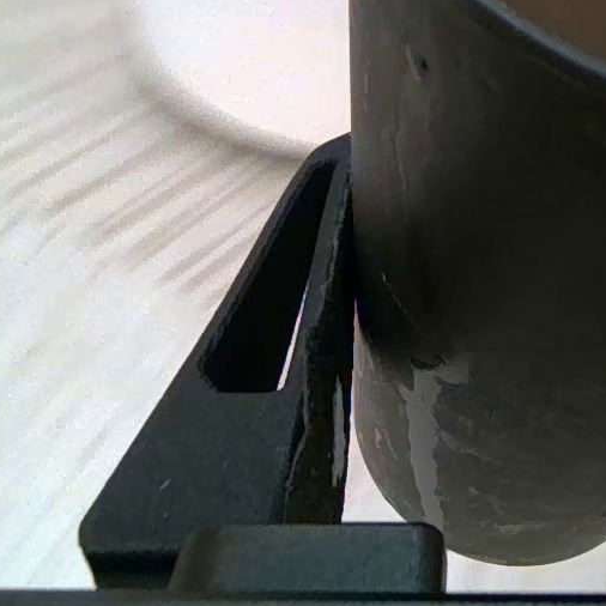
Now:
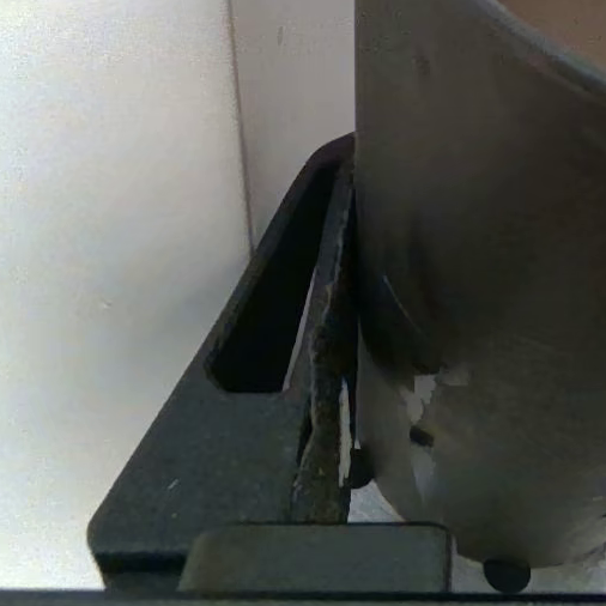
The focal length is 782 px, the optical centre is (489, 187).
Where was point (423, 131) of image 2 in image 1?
on the gripper
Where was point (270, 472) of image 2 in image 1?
on the gripper
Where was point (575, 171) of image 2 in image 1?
on the gripper
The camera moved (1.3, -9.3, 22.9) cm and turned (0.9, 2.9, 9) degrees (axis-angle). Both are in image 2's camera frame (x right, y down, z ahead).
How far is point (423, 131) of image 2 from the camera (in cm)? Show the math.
Same point in image 1: it moves with the camera, so can't triangulate
Depth by eye ~ 8.8 cm
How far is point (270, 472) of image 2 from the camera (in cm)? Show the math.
Same point in image 1: it moves with the camera, so can't triangulate
Depth by eye ~ 9.4 cm
